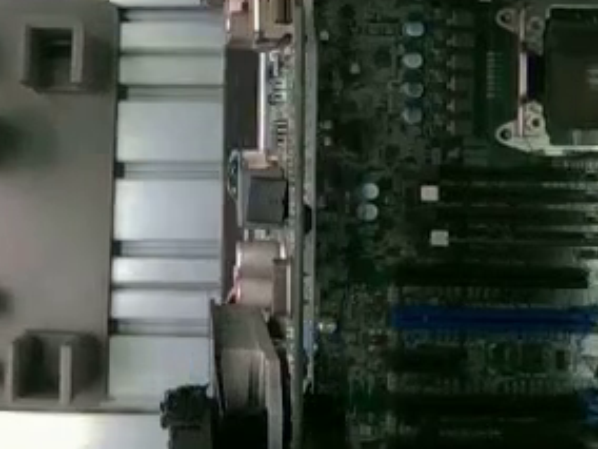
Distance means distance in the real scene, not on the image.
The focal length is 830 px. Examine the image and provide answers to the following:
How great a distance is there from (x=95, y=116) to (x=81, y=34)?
0.167ft

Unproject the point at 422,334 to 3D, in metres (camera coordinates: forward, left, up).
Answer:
(0.404, -0.057, -0.051)

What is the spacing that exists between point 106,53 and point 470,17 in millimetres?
177

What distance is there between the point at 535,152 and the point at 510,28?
0.060 m

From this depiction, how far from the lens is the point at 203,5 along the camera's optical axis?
16.13 inches

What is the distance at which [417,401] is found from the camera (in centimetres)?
40.5

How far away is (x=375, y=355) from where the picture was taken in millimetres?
403

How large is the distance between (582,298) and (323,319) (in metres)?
0.122

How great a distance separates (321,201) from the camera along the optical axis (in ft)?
1.309

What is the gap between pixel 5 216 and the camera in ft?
1.323

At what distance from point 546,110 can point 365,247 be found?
10.7 cm

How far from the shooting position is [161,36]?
0.410 metres

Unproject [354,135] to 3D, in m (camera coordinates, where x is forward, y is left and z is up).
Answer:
(0.399, -0.026, 0.042)

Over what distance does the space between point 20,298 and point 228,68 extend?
0.154 m

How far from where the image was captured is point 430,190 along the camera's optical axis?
0.384 meters

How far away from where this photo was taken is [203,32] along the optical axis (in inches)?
16.16

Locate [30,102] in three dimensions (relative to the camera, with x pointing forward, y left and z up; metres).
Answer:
(0.403, 0.135, 0.061)

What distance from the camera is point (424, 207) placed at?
0.398 metres
